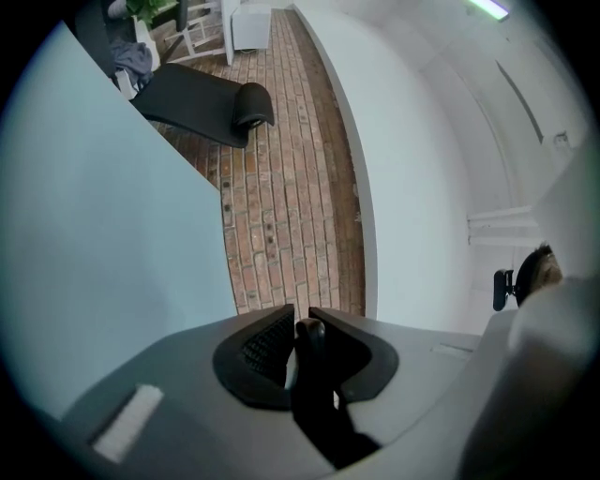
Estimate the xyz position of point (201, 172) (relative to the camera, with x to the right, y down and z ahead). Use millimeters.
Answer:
(-466, -314, 557)

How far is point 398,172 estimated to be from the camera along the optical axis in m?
0.634

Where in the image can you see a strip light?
(489, 7)

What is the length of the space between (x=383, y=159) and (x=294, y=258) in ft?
2.231

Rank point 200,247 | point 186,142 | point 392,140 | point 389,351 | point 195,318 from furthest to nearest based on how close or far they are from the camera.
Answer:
point 392,140 > point 186,142 > point 200,247 > point 195,318 > point 389,351

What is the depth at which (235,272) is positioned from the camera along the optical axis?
0.604 meters

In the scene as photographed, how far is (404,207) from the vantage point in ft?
2.100

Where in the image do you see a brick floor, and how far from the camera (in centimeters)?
(282, 187), 64.8 centimeters

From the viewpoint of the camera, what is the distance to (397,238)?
24.85 inches

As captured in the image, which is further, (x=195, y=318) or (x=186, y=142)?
(x=186, y=142)

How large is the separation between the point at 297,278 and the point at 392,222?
0.542m

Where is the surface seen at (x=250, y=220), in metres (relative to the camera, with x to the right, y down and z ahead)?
(-0.220, -0.078, 0.617)

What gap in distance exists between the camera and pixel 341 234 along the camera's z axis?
0.720 meters

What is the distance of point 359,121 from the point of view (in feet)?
1.930

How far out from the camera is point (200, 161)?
55.4 centimetres

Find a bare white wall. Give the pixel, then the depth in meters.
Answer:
[422, 169], 0.680 meters

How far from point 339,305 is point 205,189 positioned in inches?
32.68

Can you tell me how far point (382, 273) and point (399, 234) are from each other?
21.6cm

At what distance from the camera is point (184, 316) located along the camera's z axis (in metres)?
0.239

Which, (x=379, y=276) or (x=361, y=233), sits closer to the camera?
(x=379, y=276)
